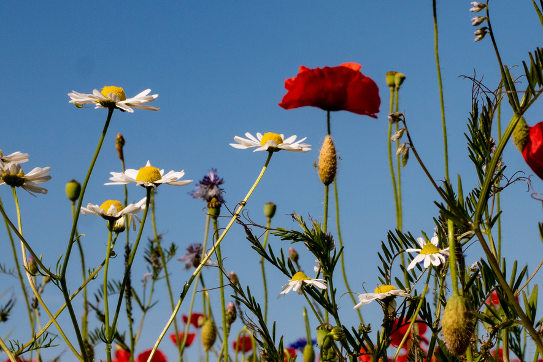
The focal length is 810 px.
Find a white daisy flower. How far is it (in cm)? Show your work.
Location: (115, 99)
Opposite edges: (70, 97), (154, 100)
Size in pixels = √((154 − 70)² + (100 − 97)²) = 84 px
Actual size ≈ 4.5 cm
Depth = focal length × actual size ÷ size in pixels = 810 × 4.5 ÷ 84 = 43.4 cm
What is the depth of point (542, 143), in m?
0.361
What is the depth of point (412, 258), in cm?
41.5
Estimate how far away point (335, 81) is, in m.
0.487
